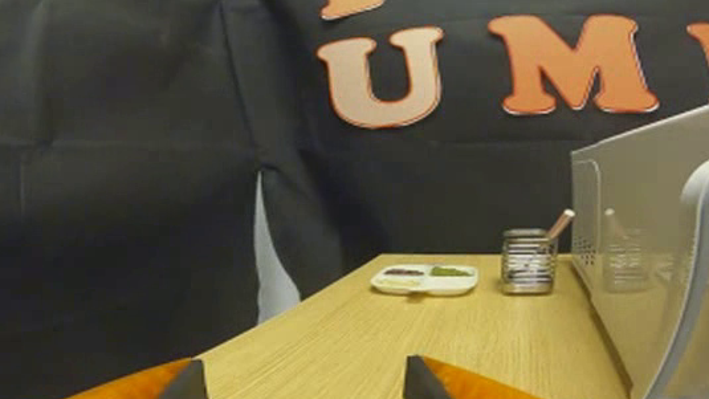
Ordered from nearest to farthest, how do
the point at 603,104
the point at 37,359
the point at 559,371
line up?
the point at 559,371
the point at 37,359
the point at 603,104

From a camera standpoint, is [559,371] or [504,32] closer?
[559,371]

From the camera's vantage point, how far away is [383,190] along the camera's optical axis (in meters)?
1.065

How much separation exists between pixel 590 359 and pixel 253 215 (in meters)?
0.991

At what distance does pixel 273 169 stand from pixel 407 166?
37.6 cm

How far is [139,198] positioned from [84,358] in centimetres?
39.6

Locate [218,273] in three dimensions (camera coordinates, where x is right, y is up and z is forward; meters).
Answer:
(-0.339, -0.213, 1.004)

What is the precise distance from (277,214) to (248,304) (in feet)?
0.978

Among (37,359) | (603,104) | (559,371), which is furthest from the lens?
(603,104)

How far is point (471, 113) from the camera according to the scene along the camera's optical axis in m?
0.962

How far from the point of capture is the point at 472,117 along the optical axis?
0.962m

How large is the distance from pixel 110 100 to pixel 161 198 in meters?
0.271

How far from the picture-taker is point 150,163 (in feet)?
2.765

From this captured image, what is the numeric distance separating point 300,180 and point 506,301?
74.4 centimetres

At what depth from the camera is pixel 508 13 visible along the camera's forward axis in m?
0.910

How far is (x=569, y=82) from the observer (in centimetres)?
86.8

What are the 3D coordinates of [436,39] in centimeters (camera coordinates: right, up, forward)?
(21.4, 44.9, 97.2)

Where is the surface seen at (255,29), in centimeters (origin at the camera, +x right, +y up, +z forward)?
(-28.6, 58.3, 115.6)

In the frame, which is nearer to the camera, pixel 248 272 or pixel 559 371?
pixel 559 371

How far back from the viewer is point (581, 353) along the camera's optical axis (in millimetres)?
348

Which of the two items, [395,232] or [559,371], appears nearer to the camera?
[559,371]

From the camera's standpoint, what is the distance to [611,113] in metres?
0.841

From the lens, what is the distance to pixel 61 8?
63.4 centimetres
